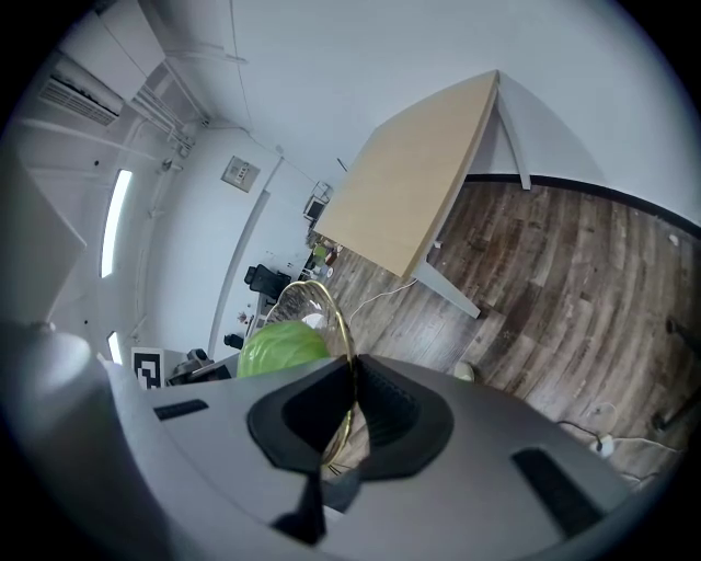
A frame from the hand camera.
**Of the point at (x=334, y=153) and the point at (x=252, y=224), which one is farther from the camera?**
The point at (x=252, y=224)

**In terms of distance from the camera, does the point at (x=238, y=307) exceed the point at (x=414, y=346)? Answer yes or no.**
Yes

**Distance of the point at (x=477, y=162) from the lens?**
91 centimetres

**Depth to the point at (x=231, y=275), please.**
278 centimetres

**From the camera, how far is the point at (x=287, y=176)?**
258 centimetres

